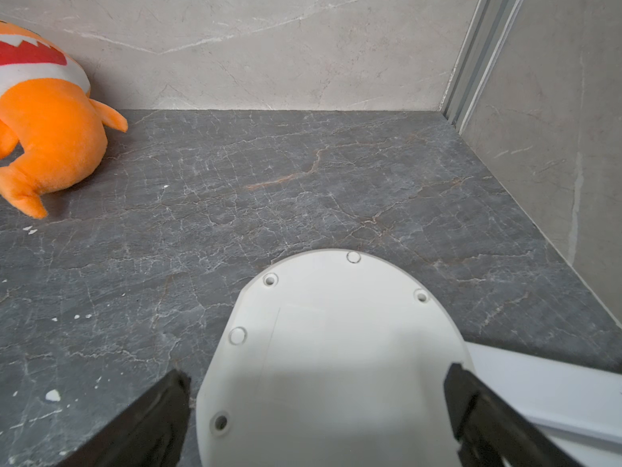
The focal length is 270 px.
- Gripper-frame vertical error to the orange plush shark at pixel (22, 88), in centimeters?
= up: 8.5
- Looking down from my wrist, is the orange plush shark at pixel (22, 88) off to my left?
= Yep
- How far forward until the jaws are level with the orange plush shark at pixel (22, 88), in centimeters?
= 20.3
